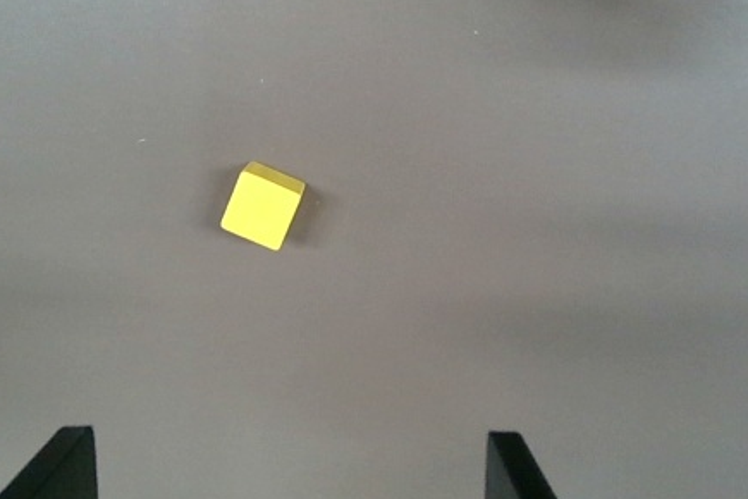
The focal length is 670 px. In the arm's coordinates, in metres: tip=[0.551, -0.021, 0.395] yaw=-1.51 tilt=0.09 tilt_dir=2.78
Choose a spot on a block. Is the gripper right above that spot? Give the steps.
Block: at (263, 205)
Spot straight below the gripper: (341, 181)
Error right in the image ≈ -0.059 m
Error up in the image ≈ -0.010 m
Image right, in the arm's axes = (cos(yaw), sin(yaw)) = (cos(-1.51), sin(-1.51)) = (0.061, -0.998)
Image up, in the arm's axes = (-sin(yaw), cos(yaw)) = (0.998, 0.061)
Move = error right × image right + error up × image up = -0.059 × (0.061, -0.998) + (-0.010) × (0.998, 0.061) = (-0.014, 0.058) m
Target = tip + move = (0.551, -0.021) + (-0.014, 0.058) = (0.537, 0.037) m
Distance to move = √((-0.014)² + 0.058²) = 0.060 m
Lined up (within 0.02 m)? 0.060 ≥ 0.02, so no
